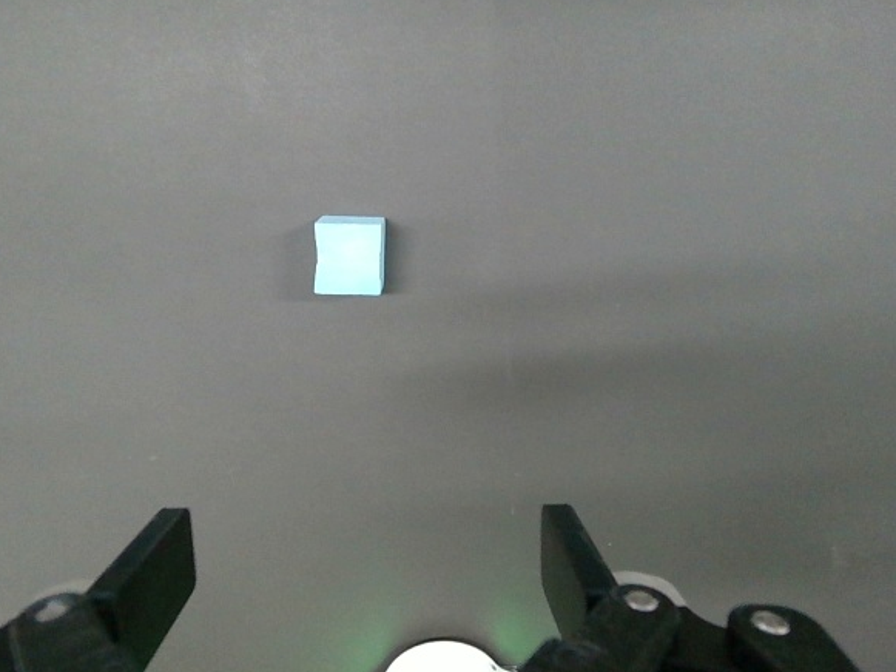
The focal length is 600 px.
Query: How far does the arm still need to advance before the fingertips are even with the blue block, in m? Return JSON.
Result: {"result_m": 0.353}
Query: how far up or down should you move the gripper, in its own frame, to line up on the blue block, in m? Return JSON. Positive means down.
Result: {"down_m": -0.099}
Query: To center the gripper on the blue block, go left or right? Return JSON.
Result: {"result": "left"}
